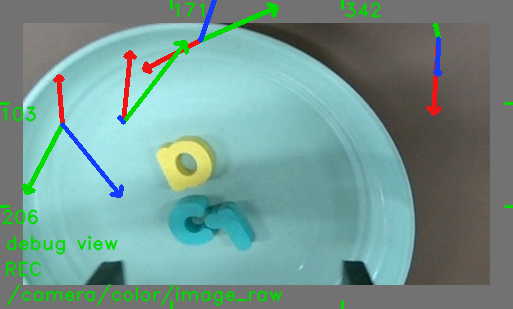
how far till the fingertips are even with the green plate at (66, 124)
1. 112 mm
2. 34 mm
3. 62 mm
3
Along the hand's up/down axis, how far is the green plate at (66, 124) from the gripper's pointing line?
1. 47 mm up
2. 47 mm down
1
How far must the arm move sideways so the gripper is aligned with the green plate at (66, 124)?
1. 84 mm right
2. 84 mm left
2
